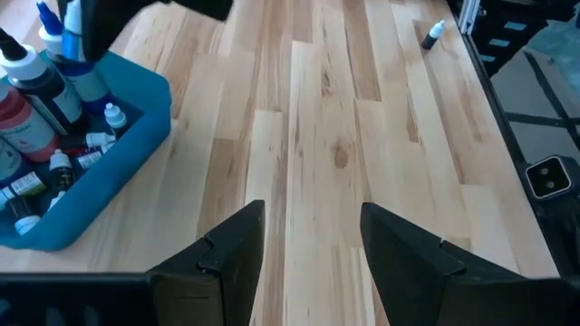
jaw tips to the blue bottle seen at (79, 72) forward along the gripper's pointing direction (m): 0.198
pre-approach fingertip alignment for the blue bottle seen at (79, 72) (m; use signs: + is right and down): [-0.218, -0.045]
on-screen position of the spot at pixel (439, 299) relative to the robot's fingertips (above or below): below
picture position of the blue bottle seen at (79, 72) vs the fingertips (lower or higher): higher
